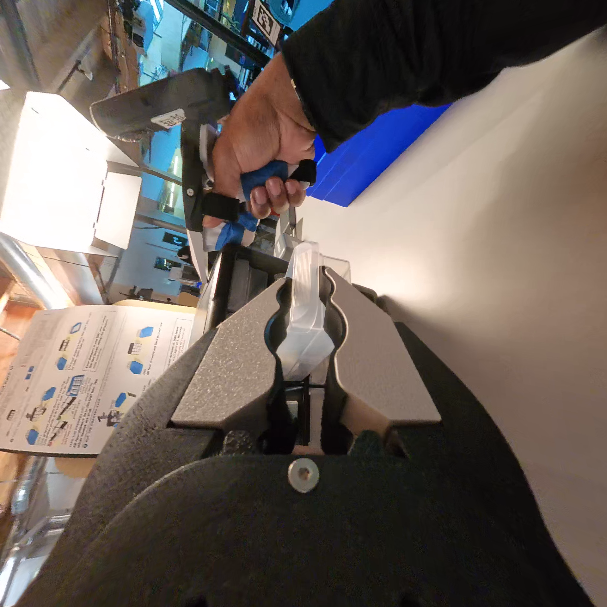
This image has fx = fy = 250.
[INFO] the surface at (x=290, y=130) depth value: 230 mm.
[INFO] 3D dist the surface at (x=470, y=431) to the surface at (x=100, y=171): 805 mm.
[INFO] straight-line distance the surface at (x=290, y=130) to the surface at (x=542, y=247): 232 mm.
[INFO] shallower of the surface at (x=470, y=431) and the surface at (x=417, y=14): The surface at (x=470, y=431).
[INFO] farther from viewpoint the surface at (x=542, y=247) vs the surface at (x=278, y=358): The surface at (x=542, y=247).
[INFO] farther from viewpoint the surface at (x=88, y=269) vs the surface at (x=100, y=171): The surface at (x=88, y=269).
